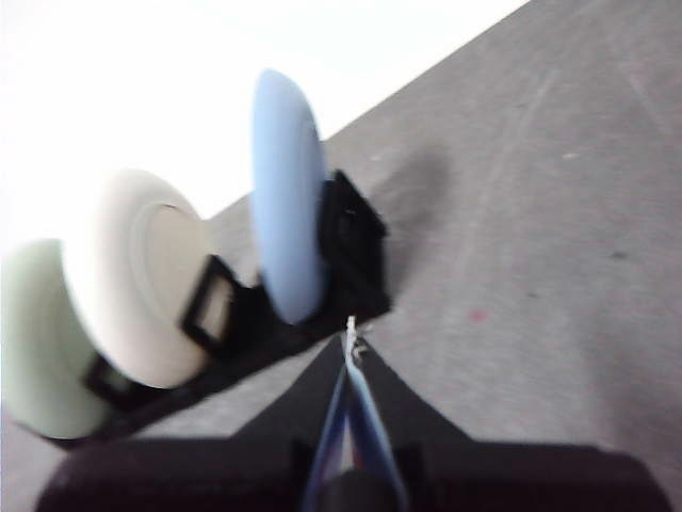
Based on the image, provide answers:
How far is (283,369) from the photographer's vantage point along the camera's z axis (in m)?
0.404

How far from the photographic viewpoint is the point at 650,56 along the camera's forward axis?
39.6 cm

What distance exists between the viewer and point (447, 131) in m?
0.531

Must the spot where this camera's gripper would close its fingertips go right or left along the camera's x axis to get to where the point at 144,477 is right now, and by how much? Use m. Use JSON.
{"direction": "left", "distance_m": 0.022}

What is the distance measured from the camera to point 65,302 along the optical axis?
1.493 feet

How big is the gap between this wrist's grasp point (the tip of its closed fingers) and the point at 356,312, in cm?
24.3

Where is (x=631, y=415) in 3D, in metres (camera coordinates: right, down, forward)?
(0.125, 0.071, 0.214)

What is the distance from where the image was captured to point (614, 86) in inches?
15.63

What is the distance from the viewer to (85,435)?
486mm

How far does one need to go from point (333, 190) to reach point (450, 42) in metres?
0.429

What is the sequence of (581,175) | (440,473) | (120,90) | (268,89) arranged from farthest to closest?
1. (120,90)
2. (581,175)
3. (268,89)
4. (440,473)

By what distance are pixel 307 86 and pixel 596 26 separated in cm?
40.3

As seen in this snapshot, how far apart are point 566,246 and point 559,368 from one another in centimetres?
9.0

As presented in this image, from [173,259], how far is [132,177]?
7.8cm

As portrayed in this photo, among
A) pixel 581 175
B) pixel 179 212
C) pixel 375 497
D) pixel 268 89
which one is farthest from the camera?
pixel 179 212

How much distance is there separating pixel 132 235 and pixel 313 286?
15.3 cm

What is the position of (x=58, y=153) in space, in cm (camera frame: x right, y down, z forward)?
(-49.5, -17.2, 82.1)

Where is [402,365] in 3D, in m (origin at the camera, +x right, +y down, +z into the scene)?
(0.035, 0.074, 0.321)

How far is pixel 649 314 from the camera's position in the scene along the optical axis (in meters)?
0.241

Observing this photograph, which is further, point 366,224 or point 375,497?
point 366,224

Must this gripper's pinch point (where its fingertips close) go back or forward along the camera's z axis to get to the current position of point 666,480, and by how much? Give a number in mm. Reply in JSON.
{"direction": "forward", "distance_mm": 56}

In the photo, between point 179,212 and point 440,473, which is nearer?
point 440,473

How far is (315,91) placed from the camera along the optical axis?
74.3 cm

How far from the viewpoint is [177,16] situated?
684mm

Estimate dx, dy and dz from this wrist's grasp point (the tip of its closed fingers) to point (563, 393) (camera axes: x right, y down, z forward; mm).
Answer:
(107, 43, 107)

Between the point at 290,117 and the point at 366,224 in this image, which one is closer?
the point at 290,117

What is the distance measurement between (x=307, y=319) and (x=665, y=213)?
249mm
